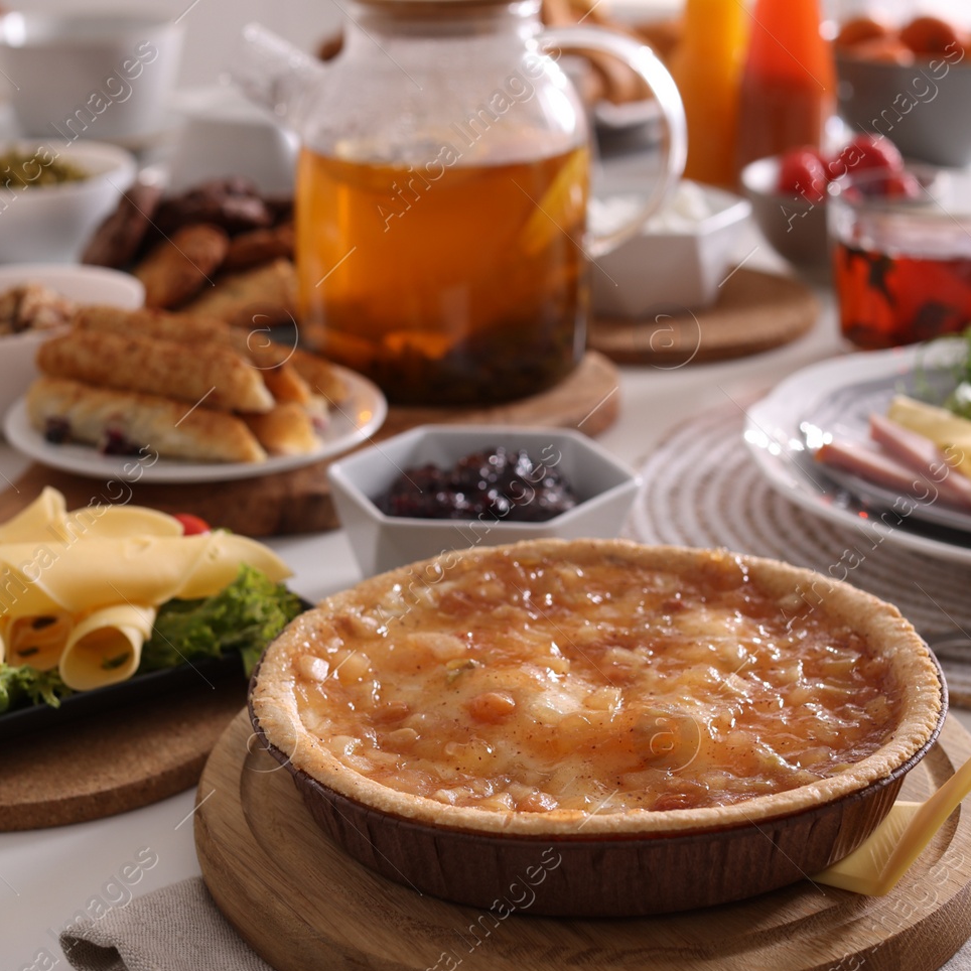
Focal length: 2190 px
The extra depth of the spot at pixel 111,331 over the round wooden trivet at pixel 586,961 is 15 inches.
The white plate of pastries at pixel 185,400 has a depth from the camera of 41 inches.
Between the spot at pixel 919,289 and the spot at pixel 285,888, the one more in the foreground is the spot at pixel 285,888.
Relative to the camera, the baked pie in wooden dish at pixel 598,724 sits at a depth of 29 inches.
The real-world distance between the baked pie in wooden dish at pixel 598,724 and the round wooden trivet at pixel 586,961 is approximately 3 inches.
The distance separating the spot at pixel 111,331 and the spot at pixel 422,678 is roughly 15 inches.
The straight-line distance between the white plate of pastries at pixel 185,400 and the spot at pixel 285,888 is 15 inches.
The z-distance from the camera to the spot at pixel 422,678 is 31 inches.
